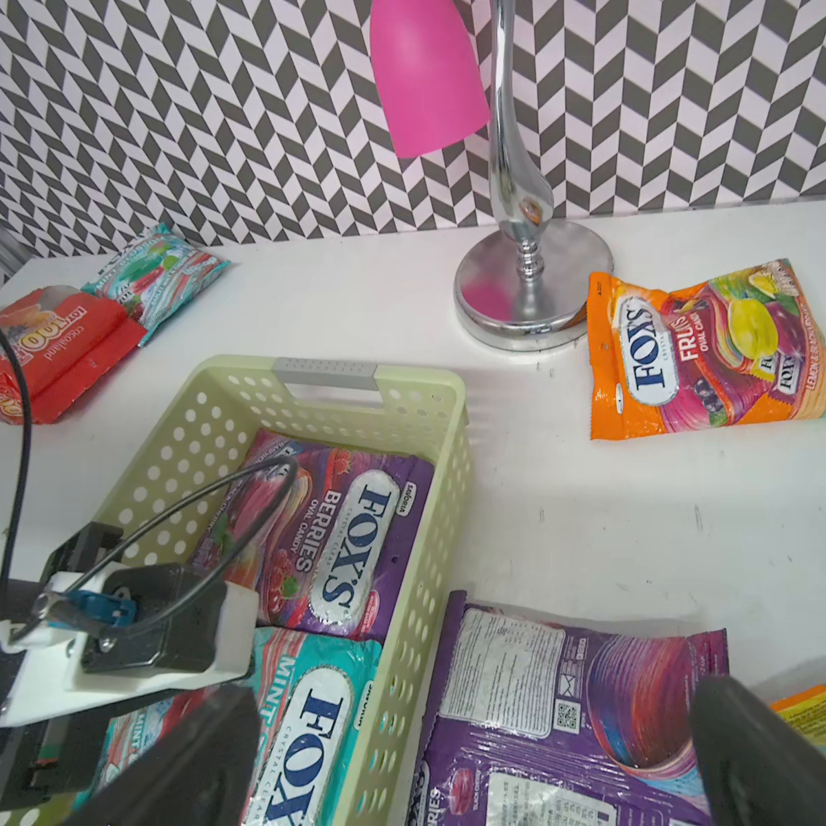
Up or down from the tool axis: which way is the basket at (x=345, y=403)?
Down
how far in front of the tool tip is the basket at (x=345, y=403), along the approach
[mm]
~245 mm
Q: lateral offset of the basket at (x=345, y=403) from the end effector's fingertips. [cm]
7.9 cm to the left
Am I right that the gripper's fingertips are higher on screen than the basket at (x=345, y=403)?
No
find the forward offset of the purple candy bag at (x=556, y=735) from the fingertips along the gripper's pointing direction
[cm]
~8.3 cm
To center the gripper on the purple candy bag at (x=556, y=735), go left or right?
Right
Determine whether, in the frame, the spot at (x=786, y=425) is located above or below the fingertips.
Above
